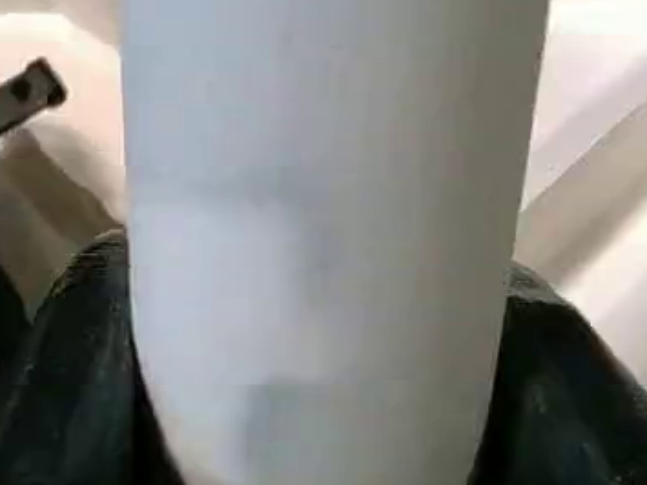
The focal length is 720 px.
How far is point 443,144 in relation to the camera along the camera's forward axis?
0.06 metres

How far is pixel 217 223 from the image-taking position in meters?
0.07

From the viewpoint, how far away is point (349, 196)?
6.3 cm

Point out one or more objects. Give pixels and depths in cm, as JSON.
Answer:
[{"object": "leg", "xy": [343, 135], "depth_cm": 6.2}]

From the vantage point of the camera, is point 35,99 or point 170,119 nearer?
point 170,119

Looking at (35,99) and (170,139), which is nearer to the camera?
(170,139)

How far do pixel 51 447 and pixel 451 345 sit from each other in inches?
1.53

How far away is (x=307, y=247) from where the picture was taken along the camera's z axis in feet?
0.21

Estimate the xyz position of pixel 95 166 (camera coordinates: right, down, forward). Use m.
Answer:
(-0.093, -0.031, 0.285)

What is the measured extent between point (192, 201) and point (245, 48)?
0.050ft

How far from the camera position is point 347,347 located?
68 mm

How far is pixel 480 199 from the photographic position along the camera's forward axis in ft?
0.22

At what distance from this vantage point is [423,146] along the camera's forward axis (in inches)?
2.50

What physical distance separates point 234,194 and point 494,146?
0.02 meters

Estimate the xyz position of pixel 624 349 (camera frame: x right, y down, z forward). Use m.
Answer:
(0.076, 0.027, 0.195)

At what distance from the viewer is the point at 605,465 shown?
0.229ft

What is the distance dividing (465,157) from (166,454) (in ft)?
0.14
